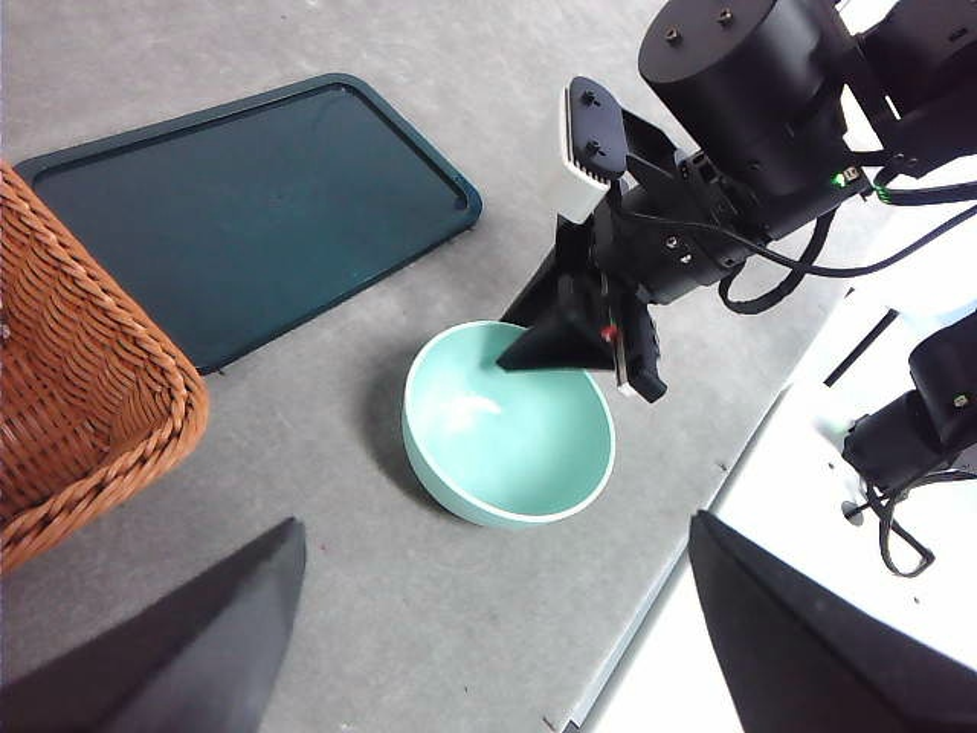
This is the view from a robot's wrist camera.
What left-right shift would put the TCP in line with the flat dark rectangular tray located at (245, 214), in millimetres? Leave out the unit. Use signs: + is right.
-161
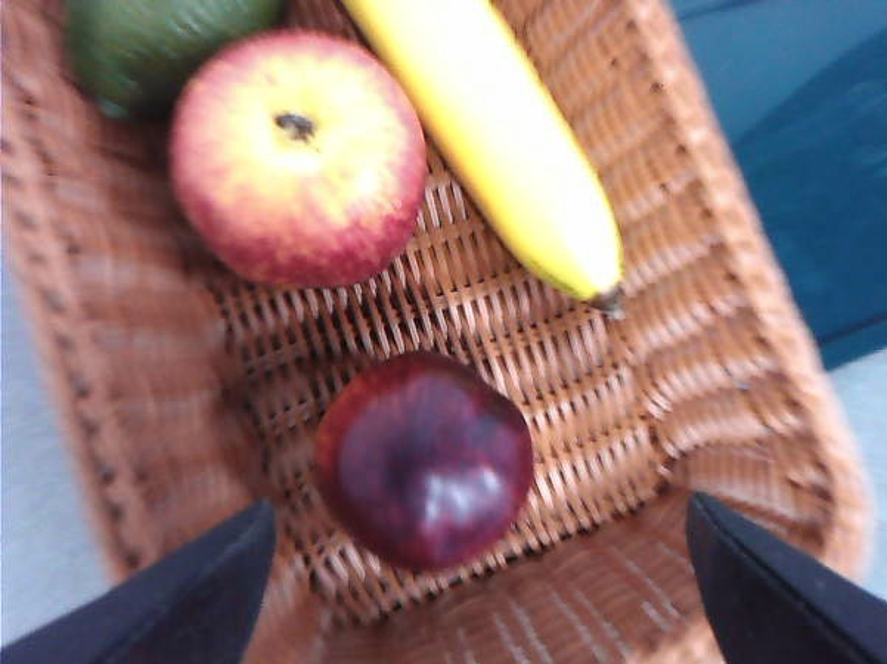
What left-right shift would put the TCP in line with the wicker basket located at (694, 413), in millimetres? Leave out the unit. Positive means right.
70
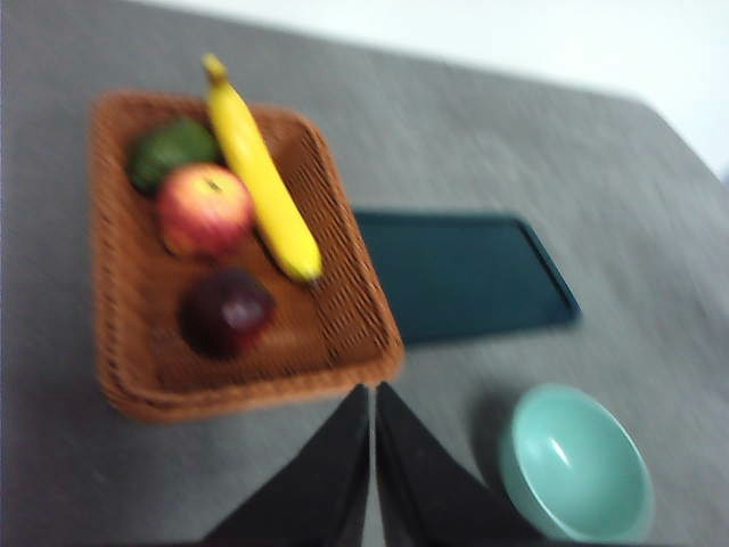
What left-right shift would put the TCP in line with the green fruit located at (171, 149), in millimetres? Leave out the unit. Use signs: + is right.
-161
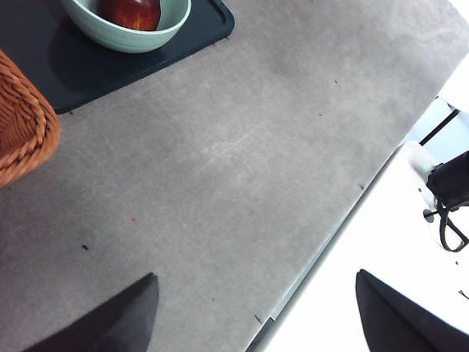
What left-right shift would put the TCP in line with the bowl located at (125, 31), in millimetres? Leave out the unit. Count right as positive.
-118
